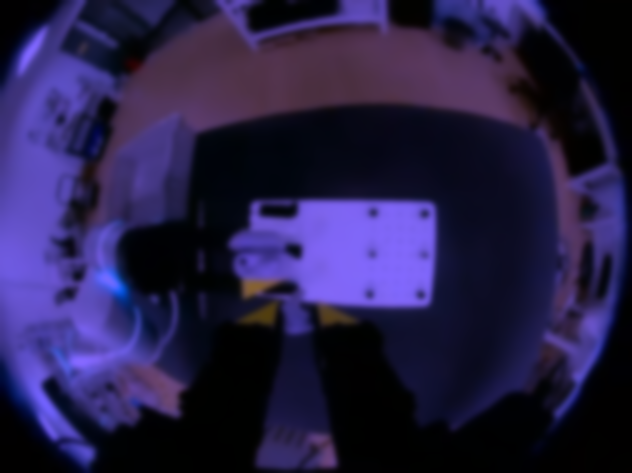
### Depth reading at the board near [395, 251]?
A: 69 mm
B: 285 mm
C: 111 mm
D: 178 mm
B

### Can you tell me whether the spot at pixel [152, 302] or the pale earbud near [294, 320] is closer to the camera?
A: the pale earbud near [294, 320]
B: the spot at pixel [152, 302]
A

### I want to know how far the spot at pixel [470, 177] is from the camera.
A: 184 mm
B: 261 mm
B

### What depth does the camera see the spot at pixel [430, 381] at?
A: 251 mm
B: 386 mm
A

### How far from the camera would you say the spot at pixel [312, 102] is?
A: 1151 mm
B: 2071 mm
A

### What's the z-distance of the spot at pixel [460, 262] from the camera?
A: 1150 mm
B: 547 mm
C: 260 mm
C

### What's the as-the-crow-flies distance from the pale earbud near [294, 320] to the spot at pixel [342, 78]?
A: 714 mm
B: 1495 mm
B

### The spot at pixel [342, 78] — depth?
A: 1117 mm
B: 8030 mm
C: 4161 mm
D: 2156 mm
A

